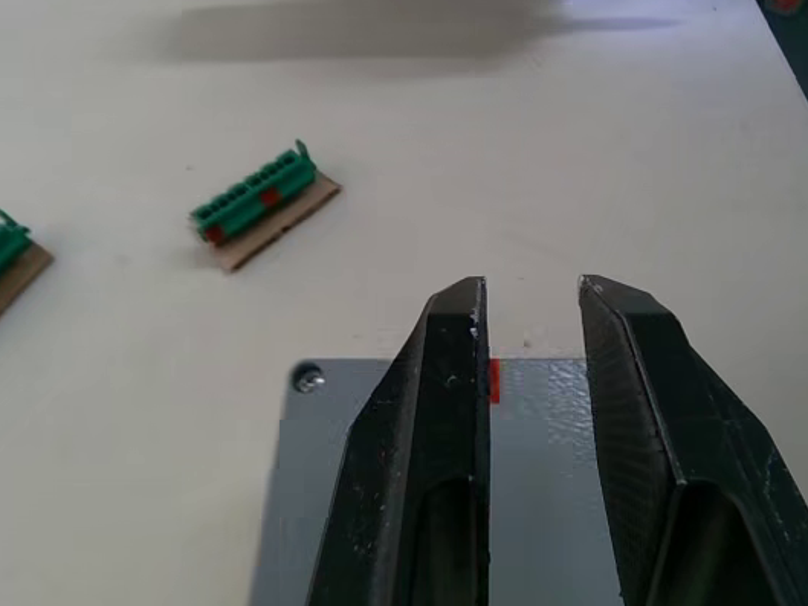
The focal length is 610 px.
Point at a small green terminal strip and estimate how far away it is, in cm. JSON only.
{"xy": [286, 176], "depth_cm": 21.5}
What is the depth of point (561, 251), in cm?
21.7
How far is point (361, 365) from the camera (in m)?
0.14
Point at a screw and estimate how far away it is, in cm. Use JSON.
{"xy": [307, 377], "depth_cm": 13.5}
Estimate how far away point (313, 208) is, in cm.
22.5
